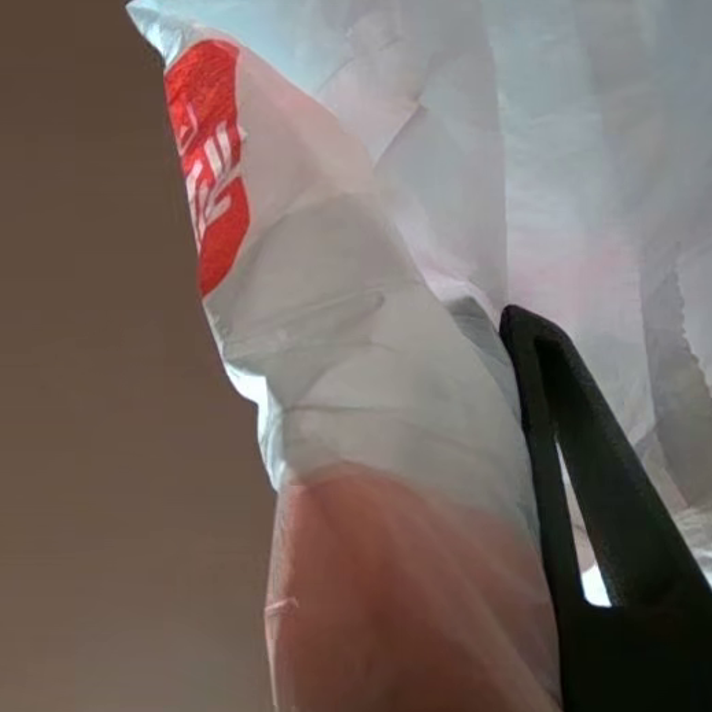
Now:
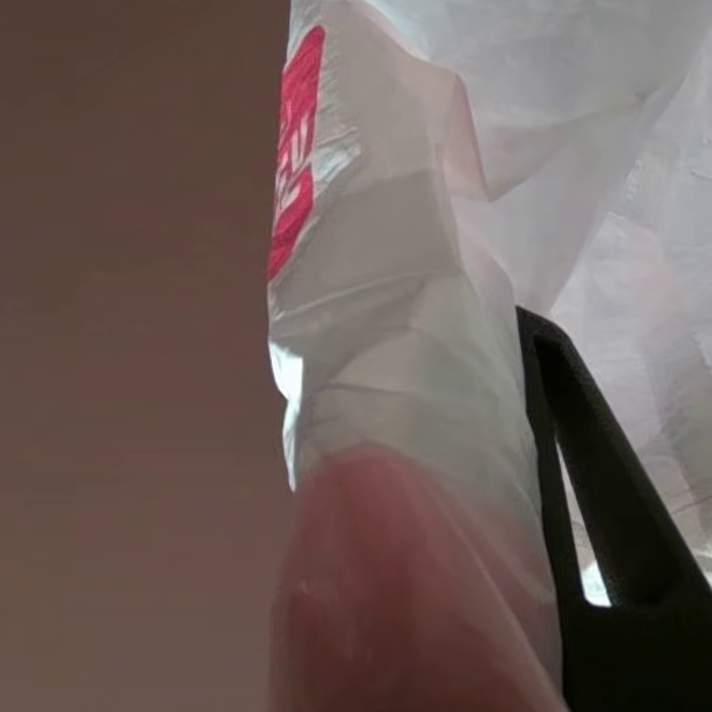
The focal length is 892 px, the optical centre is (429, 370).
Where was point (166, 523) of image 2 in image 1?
[45, 240]
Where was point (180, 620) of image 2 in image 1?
[88, 343]
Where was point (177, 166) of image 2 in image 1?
out of view
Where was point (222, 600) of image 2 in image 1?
[128, 314]
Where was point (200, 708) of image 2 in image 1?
[132, 428]
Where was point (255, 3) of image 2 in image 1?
out of view
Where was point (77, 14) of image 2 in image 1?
out of view
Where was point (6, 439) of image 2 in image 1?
out of view
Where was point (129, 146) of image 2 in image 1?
out of view
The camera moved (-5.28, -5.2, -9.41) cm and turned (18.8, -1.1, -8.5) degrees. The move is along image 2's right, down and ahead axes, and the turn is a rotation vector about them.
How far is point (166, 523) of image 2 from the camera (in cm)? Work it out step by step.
Match in image 1: (45, 240)
Lens distortion: small
With the camera's turn undone = (45, 240) rotated by (-18.8, 1.1, 8.5) degrees = (68, 480)
Shift in x = 68 - 166 = -98 px
Pixels from centre = 68 - 429 = -361 px
Depth = (focal length · move right - pixels from centre · move ahead) / shift = (892 · (-5.28) - (-361) · (-9.41)) / (-98) = (-4709.76 - 3397.01) / (-98) = -8106.77 / (-98) = 82.7 cm
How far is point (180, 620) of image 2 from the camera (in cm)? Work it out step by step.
Match in image 1: (88, 343)
Lens distortion: small
With the camera's turn undone = (88, 343) rotated by (-18.8, 1.1, 8.5) degrees = (82, 590)
Shift in x = 82 - 180 = -98 px
Pixels from centre = 82 - 429 = -347 px
Depth = (focal length · move right - pixels from centre · move ahead) / shift = (892 · (-5.28) - (-347) · (-9.41)) / (-98) = (-4709.76 - 3265.27) / (-98) = -7975.03 / (-98) = 81.4 cm
